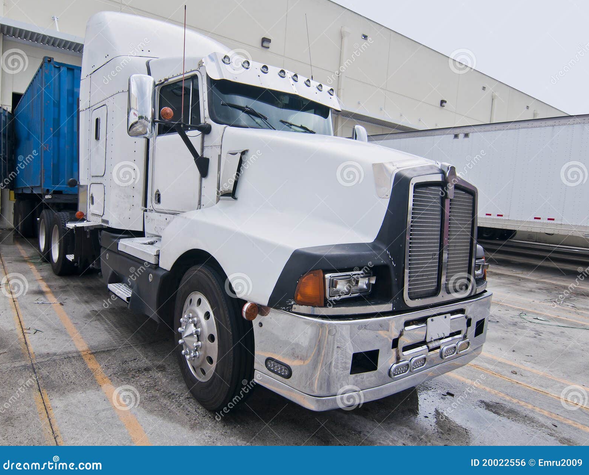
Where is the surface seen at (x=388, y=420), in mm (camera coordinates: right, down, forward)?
(741, 1451, 3385)

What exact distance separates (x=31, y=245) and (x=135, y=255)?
8.84 metres

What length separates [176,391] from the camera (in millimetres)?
3616

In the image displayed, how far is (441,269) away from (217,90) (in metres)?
2.42

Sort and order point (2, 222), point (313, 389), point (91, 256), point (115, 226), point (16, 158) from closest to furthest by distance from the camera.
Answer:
point (313, 389) < point (115, 226) < point (91, 256) < point (16, 158) < point (2, 222)

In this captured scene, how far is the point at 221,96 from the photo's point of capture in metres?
3.79

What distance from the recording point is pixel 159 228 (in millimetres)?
4496

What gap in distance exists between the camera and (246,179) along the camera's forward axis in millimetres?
3355

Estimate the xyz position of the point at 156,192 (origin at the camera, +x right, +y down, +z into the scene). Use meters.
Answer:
(-1.46, -0.48, 4.53)

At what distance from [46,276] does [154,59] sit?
16.1 ft

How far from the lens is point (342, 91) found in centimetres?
2061

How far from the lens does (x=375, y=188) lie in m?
2.79

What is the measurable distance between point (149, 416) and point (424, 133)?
13.7 meters

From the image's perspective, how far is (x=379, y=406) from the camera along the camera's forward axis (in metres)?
3.62

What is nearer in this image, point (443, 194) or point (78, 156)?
point (443, 194)

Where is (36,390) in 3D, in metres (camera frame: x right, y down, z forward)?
(-2.12, 1.25, 3.51)

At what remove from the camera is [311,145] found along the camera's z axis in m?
3.08

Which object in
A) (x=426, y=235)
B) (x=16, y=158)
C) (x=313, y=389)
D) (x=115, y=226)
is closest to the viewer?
(x=313, y=389)

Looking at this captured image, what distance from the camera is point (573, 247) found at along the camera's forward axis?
18545 millimetres

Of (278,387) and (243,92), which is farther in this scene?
(243,92)

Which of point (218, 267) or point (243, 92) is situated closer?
point (218, 267)

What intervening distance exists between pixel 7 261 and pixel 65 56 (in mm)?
7894
